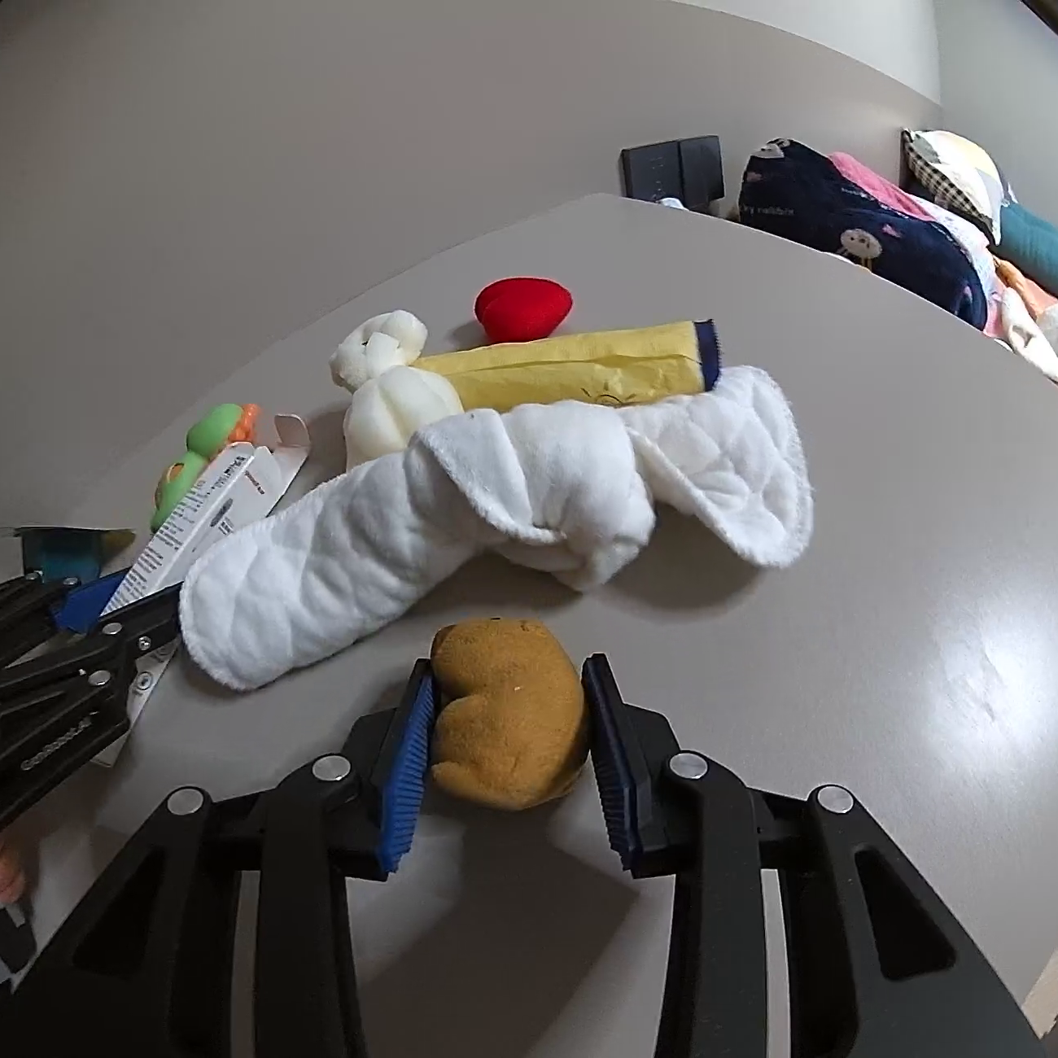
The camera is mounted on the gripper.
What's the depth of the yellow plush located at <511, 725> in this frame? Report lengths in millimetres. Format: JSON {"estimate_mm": 96}
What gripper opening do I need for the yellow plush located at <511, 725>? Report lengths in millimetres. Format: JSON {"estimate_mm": 31}
